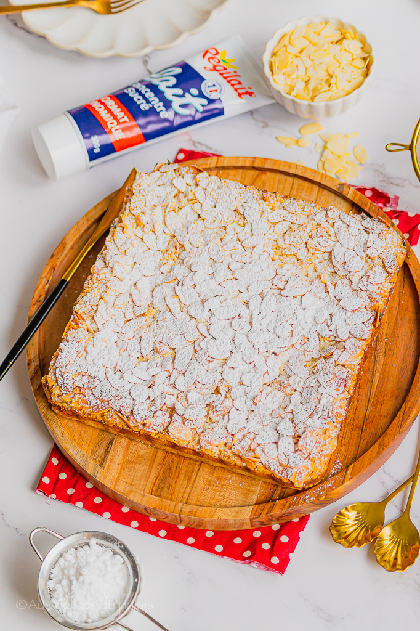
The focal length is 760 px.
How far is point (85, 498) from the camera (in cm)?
53.7
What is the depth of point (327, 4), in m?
0.634
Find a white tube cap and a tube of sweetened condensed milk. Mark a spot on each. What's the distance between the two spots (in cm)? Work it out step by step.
White tube cap: pixel (59, 148), depth: about 57.7 cm
Tube of sweetened condensed milk: pixel (153, 109), depth: about 59.3 cm
Offset across the image: about 7.8 cm
Depth offset = 59.3 - 57.7 = 1.6 cm
Distance = sqrt(offset across the image^2 + depth offset^2) = sqrt(7.8^2 + 1.6^2) = 8.0 cm
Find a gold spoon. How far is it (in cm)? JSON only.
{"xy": [361, 521], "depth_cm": 52.2}
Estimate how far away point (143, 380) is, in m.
0.512
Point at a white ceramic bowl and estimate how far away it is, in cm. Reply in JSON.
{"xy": [310, 105], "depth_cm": 57.2}
